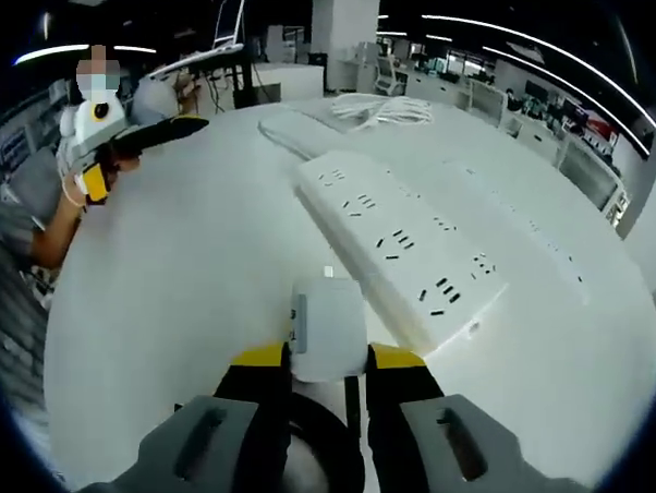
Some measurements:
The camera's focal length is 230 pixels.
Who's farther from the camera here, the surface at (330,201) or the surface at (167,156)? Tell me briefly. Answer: The surface at (167,156), by depth.
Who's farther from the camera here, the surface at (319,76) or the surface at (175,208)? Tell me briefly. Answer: The surface at (319,76), by depth.
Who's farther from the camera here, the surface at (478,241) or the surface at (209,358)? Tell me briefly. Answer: The surface at (478,241), by depth.
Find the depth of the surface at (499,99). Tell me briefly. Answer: That's 1253 millimeters.
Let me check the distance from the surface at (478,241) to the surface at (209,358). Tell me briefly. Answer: Straight line: 243 millimeters.
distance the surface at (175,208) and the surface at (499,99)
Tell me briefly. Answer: The distance is about 2295 millimeters.
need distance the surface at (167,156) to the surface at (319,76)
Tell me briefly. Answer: It comes to 1878 millimeters.
